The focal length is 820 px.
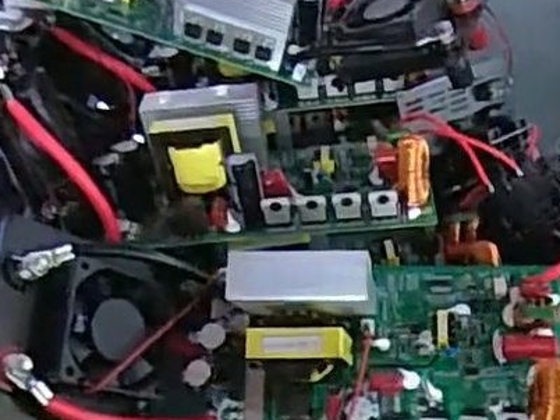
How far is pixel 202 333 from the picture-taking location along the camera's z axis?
0.418 m

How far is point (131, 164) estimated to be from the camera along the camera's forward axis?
500 mm

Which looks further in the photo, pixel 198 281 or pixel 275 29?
pixel 275 29

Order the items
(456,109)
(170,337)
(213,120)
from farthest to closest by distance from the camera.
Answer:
(456,109) → (213,120) → (170,337)

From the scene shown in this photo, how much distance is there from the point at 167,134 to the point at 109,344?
12.6 cm

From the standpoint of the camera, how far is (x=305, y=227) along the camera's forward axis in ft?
1.513

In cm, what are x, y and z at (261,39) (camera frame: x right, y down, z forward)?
(-1.1, -10.5, 51.6)

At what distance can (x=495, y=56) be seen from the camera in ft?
1.859

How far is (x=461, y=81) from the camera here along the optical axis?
52.7 cm

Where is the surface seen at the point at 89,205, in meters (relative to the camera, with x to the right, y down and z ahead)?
(-0.106, -0.003, 0.483)

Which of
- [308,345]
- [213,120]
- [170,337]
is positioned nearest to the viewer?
[308,345]

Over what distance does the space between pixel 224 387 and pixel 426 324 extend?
11.1 cm

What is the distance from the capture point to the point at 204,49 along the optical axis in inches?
21.01

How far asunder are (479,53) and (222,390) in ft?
0.964

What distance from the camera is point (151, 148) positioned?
0.494 metres

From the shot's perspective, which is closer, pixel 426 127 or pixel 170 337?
pixel 170 337

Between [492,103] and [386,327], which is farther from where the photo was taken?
[492,103]

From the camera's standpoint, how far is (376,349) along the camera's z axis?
1.409 feet

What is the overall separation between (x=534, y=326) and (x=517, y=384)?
0.032m

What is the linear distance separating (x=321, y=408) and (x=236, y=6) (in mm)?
246

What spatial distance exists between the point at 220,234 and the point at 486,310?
6.06 inches

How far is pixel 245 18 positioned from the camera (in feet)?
1.679

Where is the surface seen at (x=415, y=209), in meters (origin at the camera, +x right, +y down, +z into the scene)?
(0.076, 0.000, 0.455)
